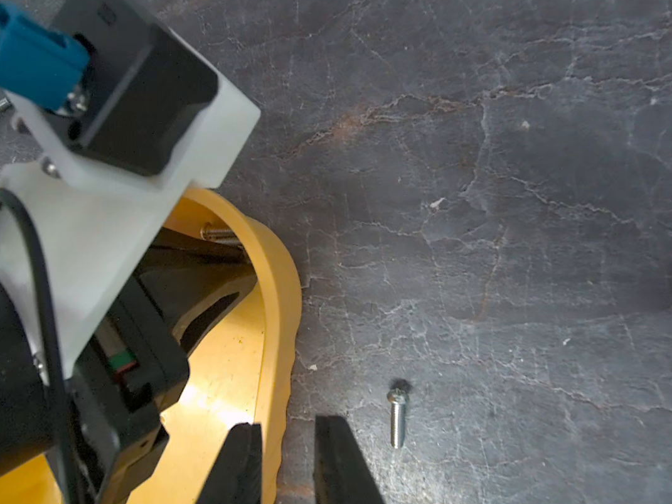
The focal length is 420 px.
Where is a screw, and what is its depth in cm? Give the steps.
Position in the image: (395, 395)
Opposite edges: (397, 386), (397, 447)
Apparent size = 447 - 386 = 61 px
True size ≈ 2.6 cm
Distance from the camera = focal length × true size / apparent size = 420 × 2.6 / 61 = 17.9 cm
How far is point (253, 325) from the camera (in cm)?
21.9
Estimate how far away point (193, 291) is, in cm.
15.9
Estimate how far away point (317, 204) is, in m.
0.21
